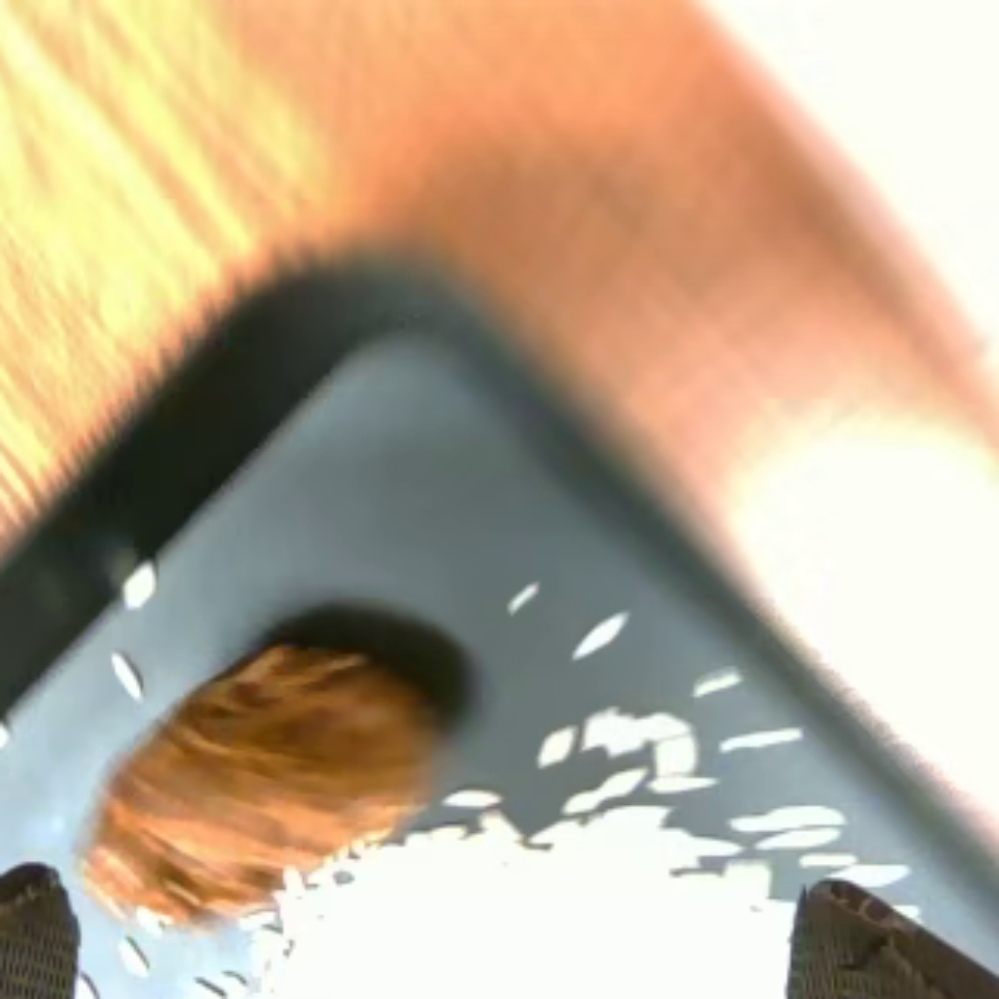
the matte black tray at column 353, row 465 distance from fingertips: 8.9 cm
